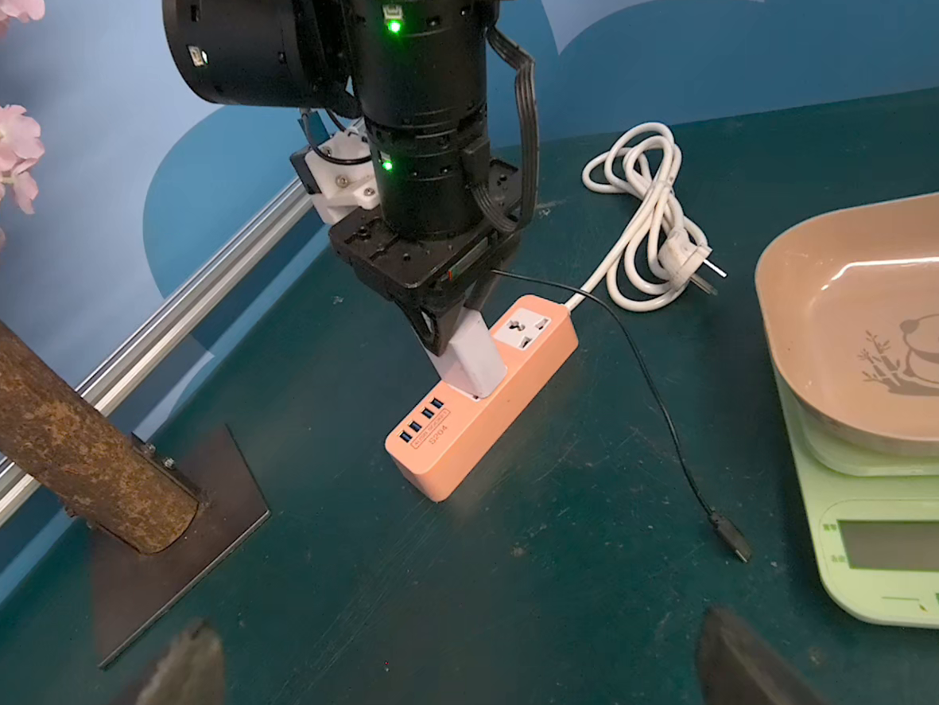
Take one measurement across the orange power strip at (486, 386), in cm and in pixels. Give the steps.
Real size: about 15.3 cm
Endpoints: (408, 478), (559, 304)
Apparent size = sqrt((559 - 408)^2 + (478 - 304)^2) = 230 px
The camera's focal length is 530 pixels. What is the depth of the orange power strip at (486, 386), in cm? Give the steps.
Distance = focal length * real size / apparent size = 530 * 15.3 / 230 = 35.3 cm
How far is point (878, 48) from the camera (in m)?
0.455
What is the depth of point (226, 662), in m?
0.323
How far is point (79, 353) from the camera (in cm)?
49.3
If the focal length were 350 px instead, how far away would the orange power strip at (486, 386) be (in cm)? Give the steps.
Distance = focal length * real size / apparent size = 350 * 15.3 / 230 = 23.3 cm
